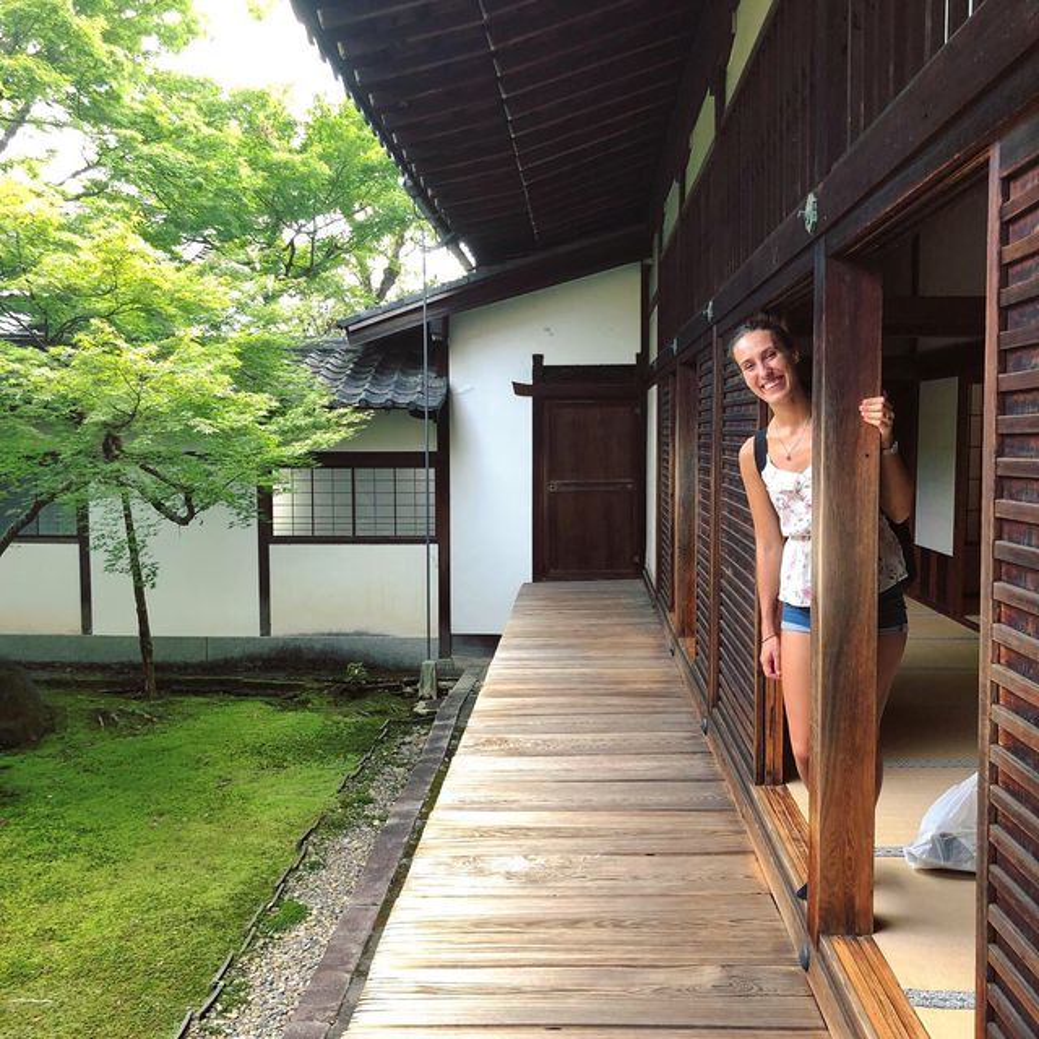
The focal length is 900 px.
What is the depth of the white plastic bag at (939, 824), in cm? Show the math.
Edges: (971, 773), (971, 875)
Physical size ≈ 26.6 cm
Size in the image = 875 - 773 = 102 px
Depth = focal length × physical size / size in the image = 900 × 26.6 / 102 = 234.7 cm
